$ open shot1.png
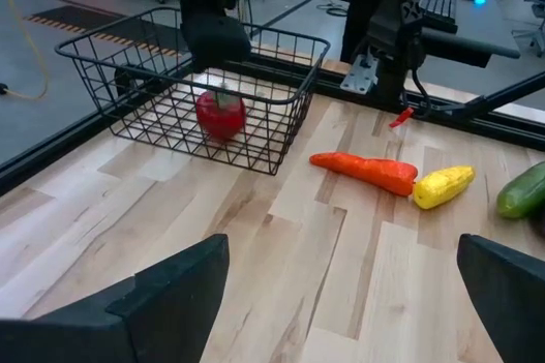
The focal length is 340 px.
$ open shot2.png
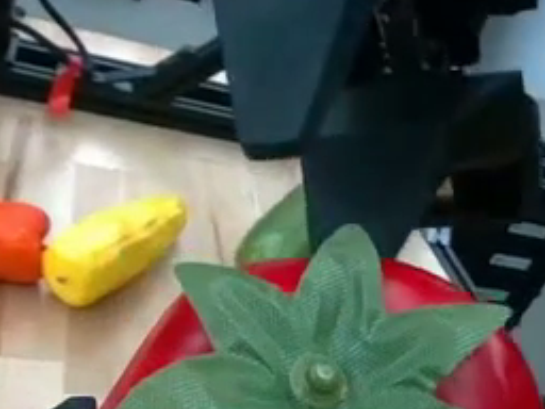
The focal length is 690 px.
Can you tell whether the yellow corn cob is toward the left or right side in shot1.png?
Right
